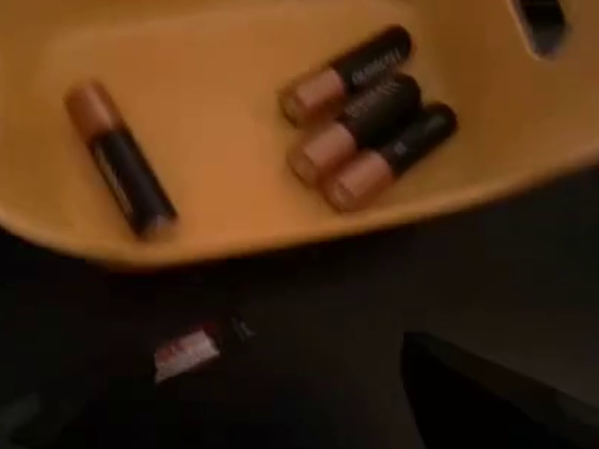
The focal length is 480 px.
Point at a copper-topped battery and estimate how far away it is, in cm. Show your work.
Pixel: (365, 64)
Edges: (282, 111), (409, 39)
Apparent size = √((409 - 282)² + (111 - 39)²) = 146 px
Actual size ≈ 5.1 cm
Distance = focal length · actual size / apparent size = 480 · 5.1 / 146 = 16.8 cm
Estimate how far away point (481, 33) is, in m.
0.146
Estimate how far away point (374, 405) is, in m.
0.144
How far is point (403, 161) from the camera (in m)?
0.146
